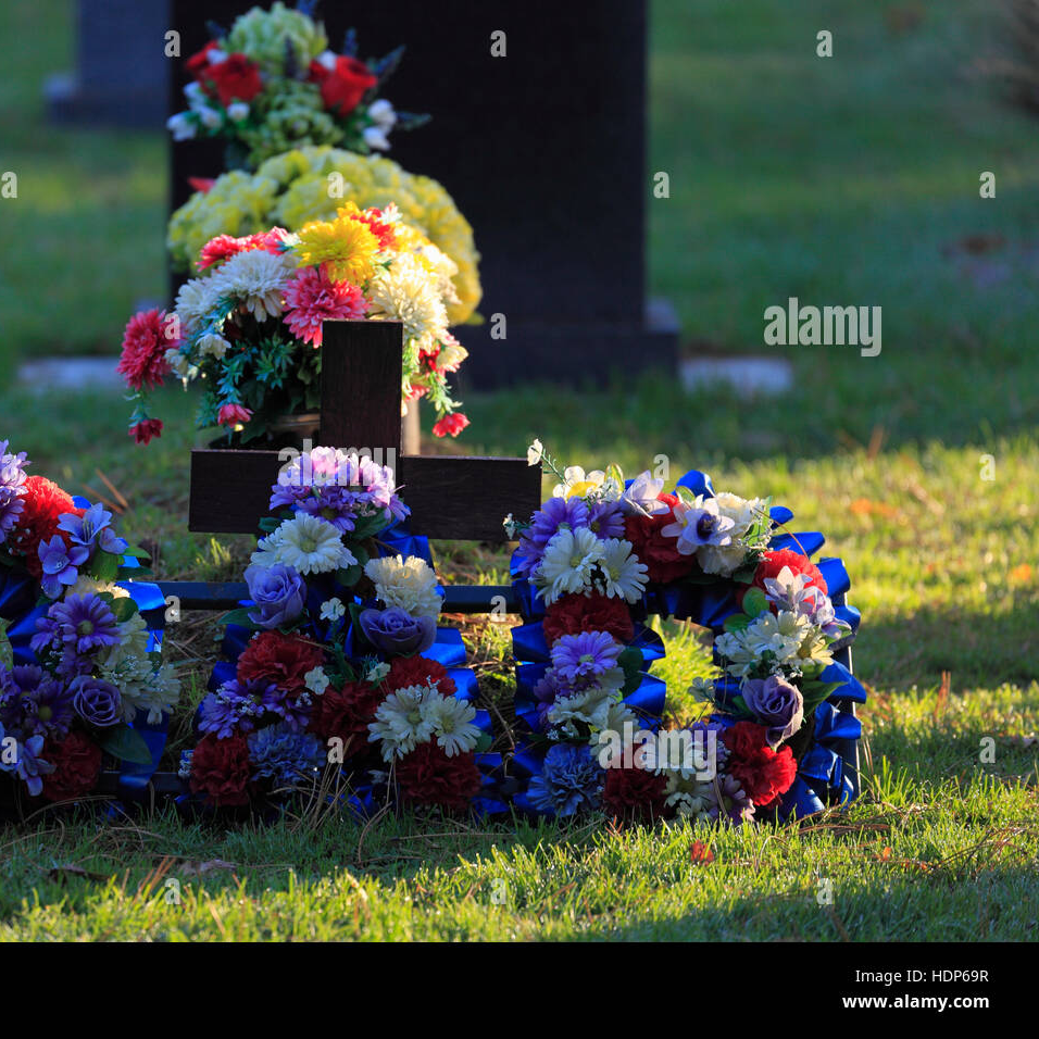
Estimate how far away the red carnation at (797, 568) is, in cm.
367.0
